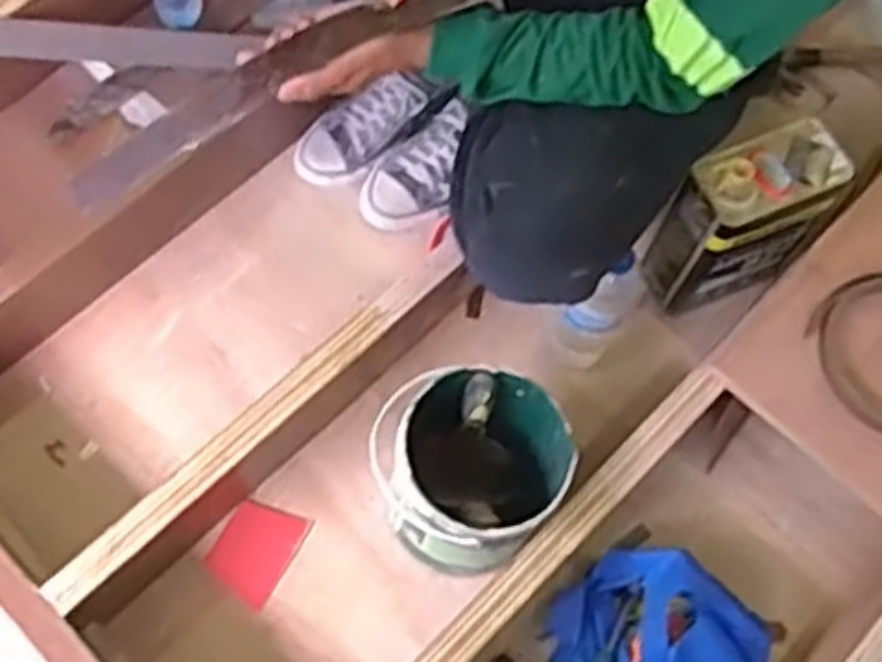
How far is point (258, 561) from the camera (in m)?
1.203
